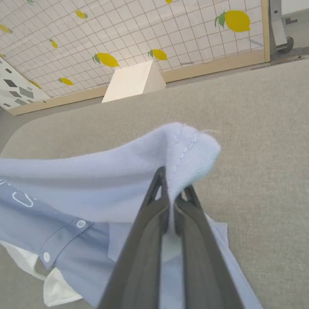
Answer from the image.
Depth-wise, of the spot at pixel (47,69) and the spot at pixel (185,117), the nearer is the spot at pixel (185,117).
Depth-wise, of the spot at pixel (49,233) and the spot at pixel (208,271), the nearer is the spot at pixel (208,271).
Depth-wise, of the spot at pixel (279,147) and the spot at pixel (38,135), the nearer is the spot at pixel (279,147).
Measured from the camera, the spot at pixel (32,70) is 1196 mm away.
A string stretched from the spot at pixel (185,117) to the spot at pixel (49,233) would measure 281 mm.
